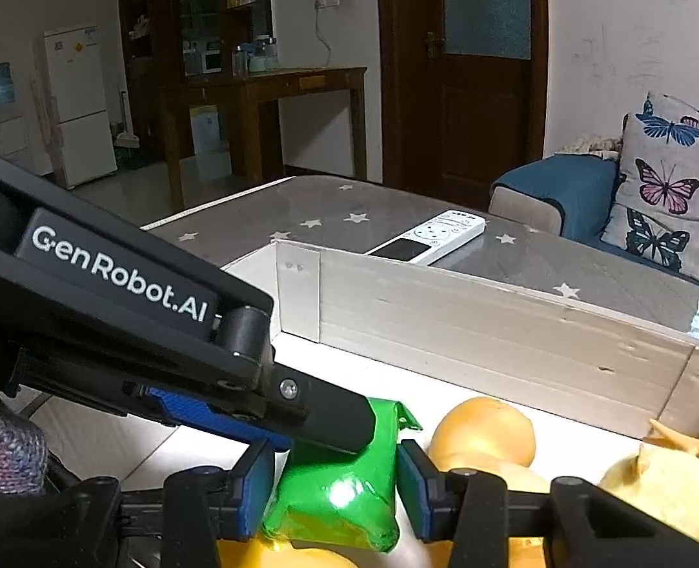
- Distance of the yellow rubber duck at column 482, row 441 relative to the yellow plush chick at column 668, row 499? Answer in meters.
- 0.080 m.
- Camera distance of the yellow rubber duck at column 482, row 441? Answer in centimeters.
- 17.7 cm.
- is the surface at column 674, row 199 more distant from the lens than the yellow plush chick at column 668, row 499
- Yes.
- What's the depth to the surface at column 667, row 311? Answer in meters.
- 0.351 m.
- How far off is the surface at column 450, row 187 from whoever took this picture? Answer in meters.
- 2.424 m.
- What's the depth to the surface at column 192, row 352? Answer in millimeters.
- 80 mm.
